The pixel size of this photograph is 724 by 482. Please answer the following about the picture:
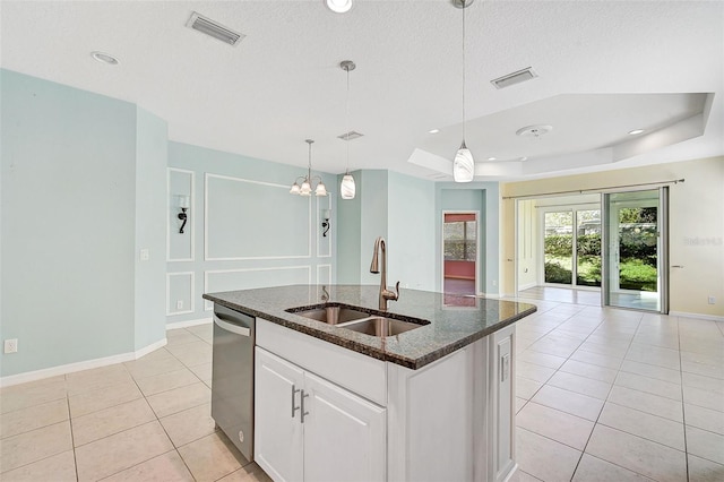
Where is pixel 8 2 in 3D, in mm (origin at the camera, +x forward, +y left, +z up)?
(1948, 2123, 1430)

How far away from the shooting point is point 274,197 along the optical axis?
18.7 feet

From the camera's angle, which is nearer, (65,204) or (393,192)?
(65,204)

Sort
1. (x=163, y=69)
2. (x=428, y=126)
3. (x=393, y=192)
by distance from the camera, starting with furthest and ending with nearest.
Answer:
(x=393, y=192), (x=428, y=126), (x=163, y=69)

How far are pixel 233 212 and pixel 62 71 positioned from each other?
2.67 meters

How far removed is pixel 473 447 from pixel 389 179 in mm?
5159

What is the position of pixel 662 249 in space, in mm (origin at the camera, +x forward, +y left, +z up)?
(5723, -5299, -150)

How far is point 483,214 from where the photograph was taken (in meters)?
7.52

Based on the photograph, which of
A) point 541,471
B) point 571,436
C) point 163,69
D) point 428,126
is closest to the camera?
point 541,471

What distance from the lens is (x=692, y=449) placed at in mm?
2002

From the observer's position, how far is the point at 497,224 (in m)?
7.38

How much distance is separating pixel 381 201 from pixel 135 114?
395 centimetres

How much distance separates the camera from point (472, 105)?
10.7ft

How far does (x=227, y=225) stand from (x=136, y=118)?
2035 mm

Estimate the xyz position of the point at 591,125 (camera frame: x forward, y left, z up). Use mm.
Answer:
(4320, -3051, 1544)

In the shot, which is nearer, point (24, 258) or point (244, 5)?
point (244, 5)

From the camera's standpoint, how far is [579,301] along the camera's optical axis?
705cm

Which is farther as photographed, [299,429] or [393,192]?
[393,192]

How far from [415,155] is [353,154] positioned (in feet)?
3.70

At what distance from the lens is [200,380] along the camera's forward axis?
115 inches

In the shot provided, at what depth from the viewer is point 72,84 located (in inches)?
117

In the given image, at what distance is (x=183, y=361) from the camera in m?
3.37

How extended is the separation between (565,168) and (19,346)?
7.78 meters
